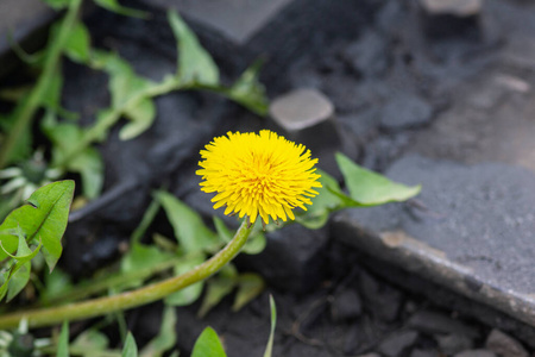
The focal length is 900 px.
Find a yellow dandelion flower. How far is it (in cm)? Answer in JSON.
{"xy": [258, 175], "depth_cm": 25.4}
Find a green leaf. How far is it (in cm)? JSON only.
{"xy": [128, 94], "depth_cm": 36.7}
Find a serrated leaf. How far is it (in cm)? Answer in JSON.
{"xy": [372, 185], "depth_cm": 31.5}
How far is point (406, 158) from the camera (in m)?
0.356
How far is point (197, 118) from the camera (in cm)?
38.0
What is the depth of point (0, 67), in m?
0.376
